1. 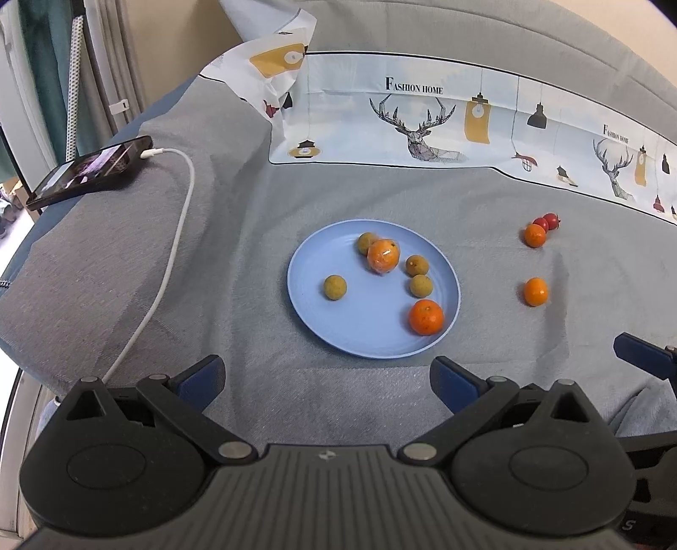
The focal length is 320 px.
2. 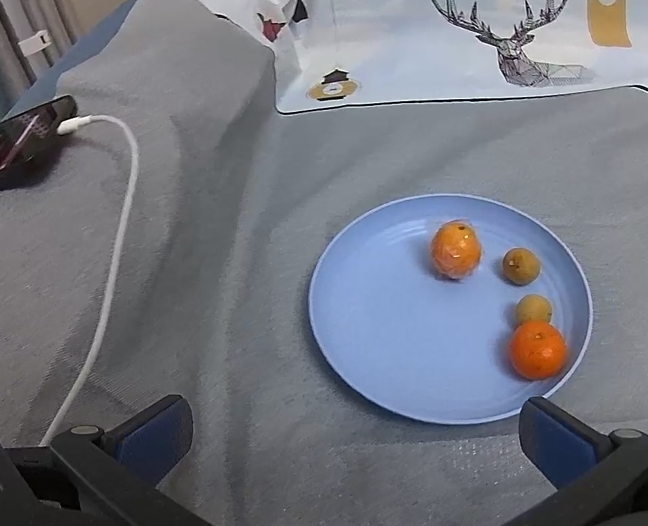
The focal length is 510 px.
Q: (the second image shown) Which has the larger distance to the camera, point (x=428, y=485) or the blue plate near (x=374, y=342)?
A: the blue plate near (x=374, y=342)
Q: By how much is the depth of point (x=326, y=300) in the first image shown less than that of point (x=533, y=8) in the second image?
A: 21.7 cm
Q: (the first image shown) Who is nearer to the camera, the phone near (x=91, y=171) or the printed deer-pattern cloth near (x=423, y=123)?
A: the phone
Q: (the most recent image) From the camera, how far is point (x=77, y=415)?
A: 21.0 cm
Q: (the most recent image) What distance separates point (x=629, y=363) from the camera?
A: 29.4 cm
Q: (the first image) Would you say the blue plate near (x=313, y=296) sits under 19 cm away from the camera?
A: no
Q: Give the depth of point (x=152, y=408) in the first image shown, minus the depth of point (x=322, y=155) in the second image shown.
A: -41.1 cm
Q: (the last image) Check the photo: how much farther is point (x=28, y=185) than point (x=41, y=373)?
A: 5.4 cm
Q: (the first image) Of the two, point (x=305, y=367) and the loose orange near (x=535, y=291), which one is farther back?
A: the loose orange near (x=535, y=291)
